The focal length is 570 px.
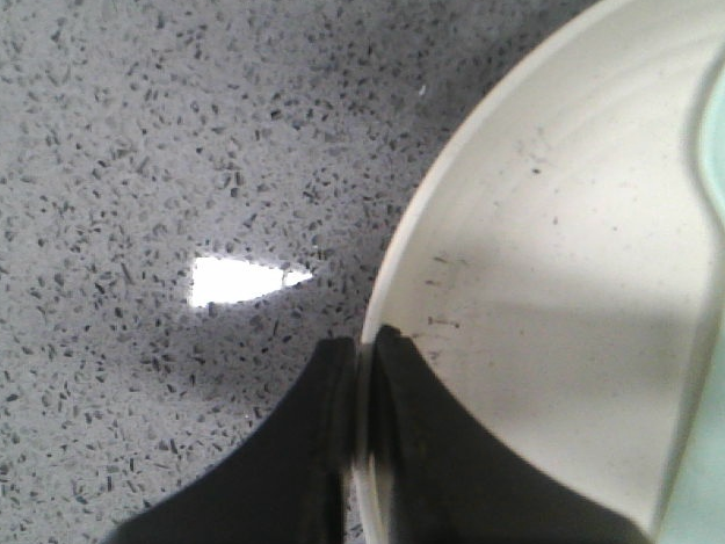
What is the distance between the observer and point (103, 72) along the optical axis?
0.459 ft

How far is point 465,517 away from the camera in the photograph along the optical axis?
0.062m

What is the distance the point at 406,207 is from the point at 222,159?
48 mm

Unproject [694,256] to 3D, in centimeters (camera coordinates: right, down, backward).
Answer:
(8.1, -0.4, -14.0)

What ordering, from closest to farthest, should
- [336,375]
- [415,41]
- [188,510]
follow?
[188,510] → [336,375] → [415,41]

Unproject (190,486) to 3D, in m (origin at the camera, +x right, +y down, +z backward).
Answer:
(-0.020, 0.025, -0.069)

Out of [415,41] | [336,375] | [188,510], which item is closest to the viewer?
[188,510]

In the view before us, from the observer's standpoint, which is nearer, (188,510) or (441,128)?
(188,510)

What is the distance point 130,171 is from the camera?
14.3 cm

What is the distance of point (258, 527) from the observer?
0.195 ft

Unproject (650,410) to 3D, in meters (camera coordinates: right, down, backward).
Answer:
(0.073, 0.035, -0.146)

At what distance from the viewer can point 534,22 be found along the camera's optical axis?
132 mm

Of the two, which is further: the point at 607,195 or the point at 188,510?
the point at 607,195

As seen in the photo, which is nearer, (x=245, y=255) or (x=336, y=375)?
(x=336, y=375)

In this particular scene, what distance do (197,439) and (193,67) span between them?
9.5 centimetres

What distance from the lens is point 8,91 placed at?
0.142m

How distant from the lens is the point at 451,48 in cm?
13.4

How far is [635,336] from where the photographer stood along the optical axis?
5.67 inches

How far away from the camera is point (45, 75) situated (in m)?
0.141

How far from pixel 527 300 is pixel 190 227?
0.087m

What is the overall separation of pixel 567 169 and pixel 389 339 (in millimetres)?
61

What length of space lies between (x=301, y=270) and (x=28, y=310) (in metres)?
0.072

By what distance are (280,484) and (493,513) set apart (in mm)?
25
